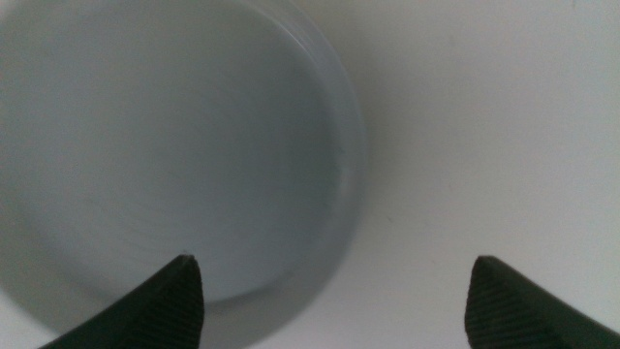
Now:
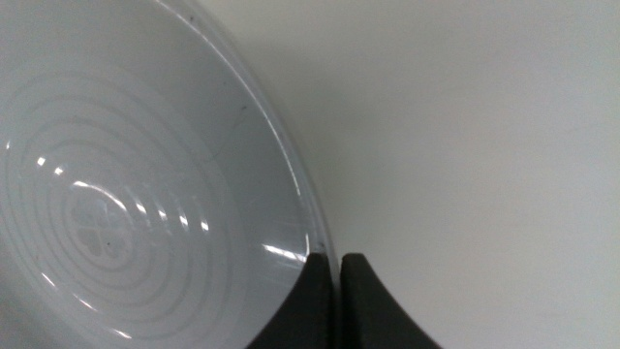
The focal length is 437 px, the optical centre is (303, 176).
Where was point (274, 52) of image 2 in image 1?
out of view
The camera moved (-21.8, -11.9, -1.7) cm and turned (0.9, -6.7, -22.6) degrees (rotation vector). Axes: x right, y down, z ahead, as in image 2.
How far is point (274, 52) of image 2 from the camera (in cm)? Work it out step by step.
Same point in image 1: out of view, so can't triangulate
Estimated depth ≈ 26.6 cm
